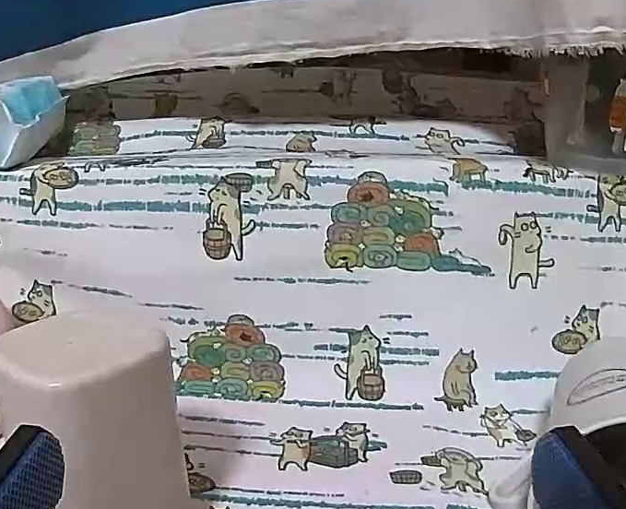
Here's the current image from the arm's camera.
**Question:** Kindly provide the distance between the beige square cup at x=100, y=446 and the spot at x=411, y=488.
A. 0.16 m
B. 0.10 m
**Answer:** A

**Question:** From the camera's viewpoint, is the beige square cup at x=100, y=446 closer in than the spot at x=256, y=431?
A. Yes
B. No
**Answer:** A

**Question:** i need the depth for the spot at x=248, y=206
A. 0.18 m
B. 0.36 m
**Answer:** B

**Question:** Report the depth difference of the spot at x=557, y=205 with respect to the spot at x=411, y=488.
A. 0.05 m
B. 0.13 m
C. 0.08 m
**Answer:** C

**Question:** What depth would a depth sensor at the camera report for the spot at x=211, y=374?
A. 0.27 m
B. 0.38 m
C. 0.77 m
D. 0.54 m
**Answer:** B

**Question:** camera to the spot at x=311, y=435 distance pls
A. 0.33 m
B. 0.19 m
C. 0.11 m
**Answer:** A

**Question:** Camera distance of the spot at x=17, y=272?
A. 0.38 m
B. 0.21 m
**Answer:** A

